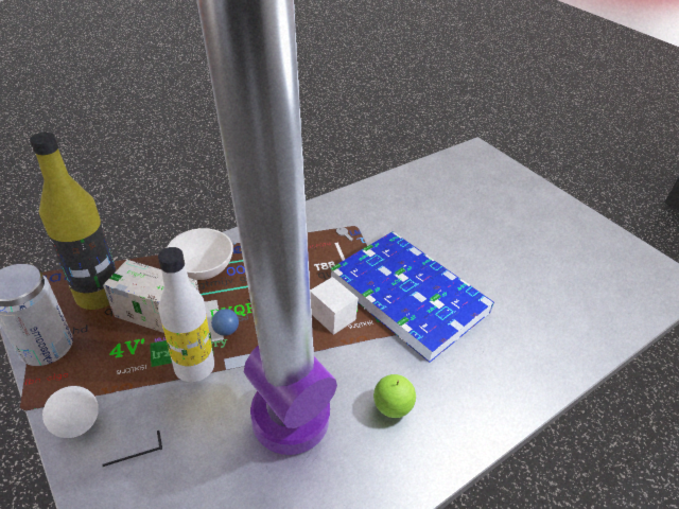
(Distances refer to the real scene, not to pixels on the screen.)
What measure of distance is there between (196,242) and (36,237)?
1.623 meters

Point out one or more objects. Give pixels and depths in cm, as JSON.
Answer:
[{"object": "bowl", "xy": [204, 251], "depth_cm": 100.0}, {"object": "bottle", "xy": [73, 227], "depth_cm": 78.2}, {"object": "ball", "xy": [225, 321], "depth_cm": 84.4}]

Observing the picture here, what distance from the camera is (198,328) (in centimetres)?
73.8

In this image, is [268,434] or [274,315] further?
[268,434]

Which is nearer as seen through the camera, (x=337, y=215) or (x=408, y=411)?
(x=408, y=411)

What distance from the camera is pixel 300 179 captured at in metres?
0.460

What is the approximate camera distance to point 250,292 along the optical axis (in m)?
0.555

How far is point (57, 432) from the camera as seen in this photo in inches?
27.45

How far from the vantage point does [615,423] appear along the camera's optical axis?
1.770 m

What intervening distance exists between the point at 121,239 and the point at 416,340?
178.1cm

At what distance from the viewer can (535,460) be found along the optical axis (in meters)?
1.660

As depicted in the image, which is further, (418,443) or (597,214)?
(597,214)

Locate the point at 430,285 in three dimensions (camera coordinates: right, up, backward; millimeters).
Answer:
(157, -54, -940)

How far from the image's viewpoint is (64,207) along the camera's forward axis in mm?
765

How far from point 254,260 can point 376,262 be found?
1.616 ft

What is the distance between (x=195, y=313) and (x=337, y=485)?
0.959 feet

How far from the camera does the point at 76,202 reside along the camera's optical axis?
2.538 feet

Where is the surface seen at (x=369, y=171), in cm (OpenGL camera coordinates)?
(15.4, 42.5, -276.1)
